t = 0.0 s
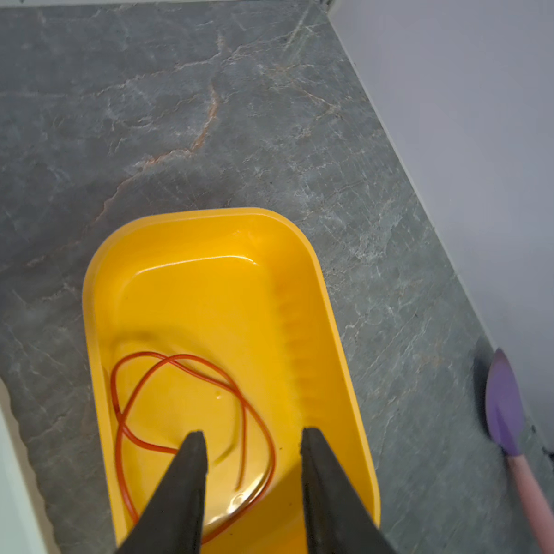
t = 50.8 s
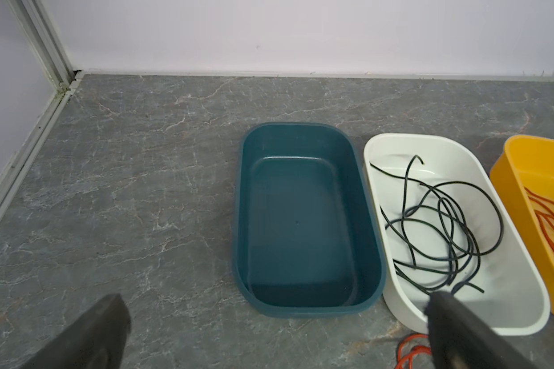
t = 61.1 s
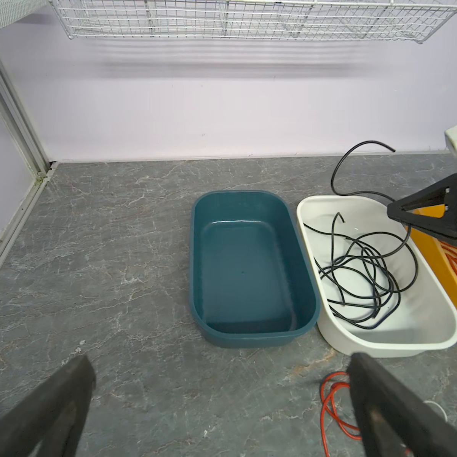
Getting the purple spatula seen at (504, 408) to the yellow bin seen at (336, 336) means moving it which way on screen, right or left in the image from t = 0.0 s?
left

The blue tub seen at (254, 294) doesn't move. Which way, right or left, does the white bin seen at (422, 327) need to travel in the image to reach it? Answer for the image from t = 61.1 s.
left

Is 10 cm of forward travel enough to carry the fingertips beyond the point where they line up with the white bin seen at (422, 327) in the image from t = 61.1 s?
no

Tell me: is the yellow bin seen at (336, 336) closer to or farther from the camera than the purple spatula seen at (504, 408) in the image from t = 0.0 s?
closer

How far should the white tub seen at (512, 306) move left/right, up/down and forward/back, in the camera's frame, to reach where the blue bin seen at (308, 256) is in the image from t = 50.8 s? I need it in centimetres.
left: 22.3 cm, then up: 3.5 cm, then forward: 5.0 cm

